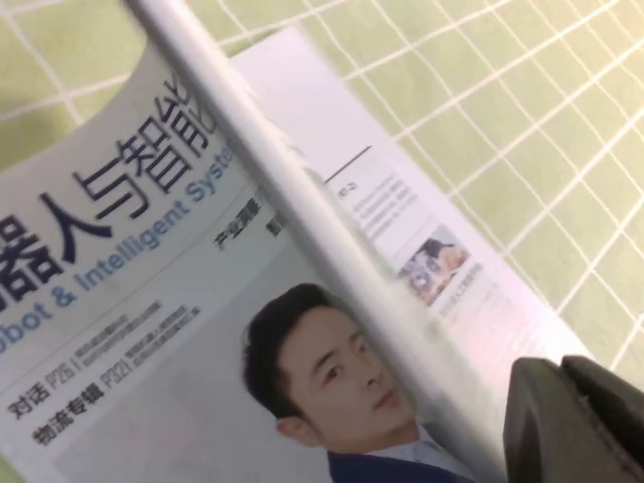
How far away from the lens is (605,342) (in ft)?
1.177

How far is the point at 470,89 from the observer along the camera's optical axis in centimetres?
41.4

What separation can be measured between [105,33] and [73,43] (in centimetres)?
1.6

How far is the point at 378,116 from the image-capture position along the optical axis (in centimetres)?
35.5

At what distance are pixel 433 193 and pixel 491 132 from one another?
0.089 meters

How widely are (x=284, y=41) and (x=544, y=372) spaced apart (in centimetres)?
28.0

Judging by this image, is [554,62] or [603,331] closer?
[603,331]

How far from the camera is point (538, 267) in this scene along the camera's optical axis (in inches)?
14.23

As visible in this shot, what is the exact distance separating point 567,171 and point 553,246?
74mm

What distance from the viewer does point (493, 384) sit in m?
0.300

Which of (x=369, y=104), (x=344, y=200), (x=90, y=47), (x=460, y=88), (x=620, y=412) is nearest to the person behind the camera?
(x=620, y=412)

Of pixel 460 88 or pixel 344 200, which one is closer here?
pixel 344 200

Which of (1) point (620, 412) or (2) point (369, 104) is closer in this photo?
(1) point (620, 412)

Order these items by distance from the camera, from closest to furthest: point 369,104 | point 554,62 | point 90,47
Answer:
point 90,47, point 369,104, point 554,62

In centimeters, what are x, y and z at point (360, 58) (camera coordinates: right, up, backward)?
(2.5, 11.7, -37.0)

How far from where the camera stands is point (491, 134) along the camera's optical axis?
402 mm

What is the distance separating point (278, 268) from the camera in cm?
27.2

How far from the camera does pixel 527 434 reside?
0.328 feet

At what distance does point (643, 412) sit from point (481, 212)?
0.279 m

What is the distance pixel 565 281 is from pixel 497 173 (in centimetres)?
7.8

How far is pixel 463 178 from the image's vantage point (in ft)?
1.203

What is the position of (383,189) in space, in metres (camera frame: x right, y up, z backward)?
(0.035, 0.033, -0.328)

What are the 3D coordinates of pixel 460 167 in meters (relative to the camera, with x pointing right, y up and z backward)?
(0.086, 0.051, -0.370)
